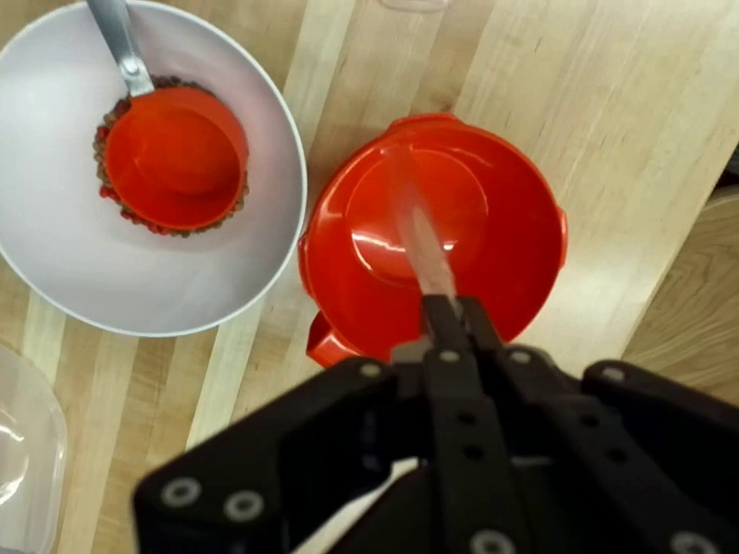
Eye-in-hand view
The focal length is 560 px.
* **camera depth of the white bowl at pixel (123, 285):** 0.338 m
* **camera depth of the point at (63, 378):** 0.412 m
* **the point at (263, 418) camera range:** 0.103 m
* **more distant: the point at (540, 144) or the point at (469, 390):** the point at (540, 144)
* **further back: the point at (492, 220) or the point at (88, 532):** the point at (88, 532)
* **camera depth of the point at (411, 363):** 0.135 m
